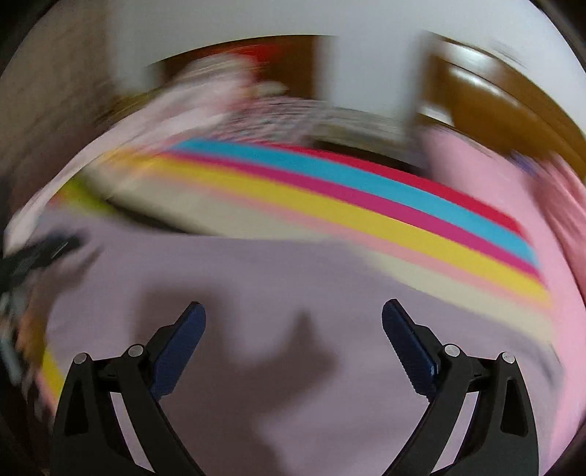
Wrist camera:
Which one is more distant from the lens: the surface at (460, 236) or the surface at (460, 289)?
surface at (460, 236)
what depth is the surface at (281, 165) at
I need it in centimetres.
36.4
Is the surface at (216, 312) nearer to the camera than the surface at (298, 407), or the other way round?
surface at (298, 407)
Is it the case that the surface at (188, 293) lies farther from the camera than the surface at (468, 110)? Yes or no?
No.
Based on this photo, what's the distance between the surface at (281, 165) and the surface at (460, 236) in centimetres?
30.7
Report the point-to-point distance between the surface at (298, 407) and the surface at (460, 289). I need it in centimetres.
21.9
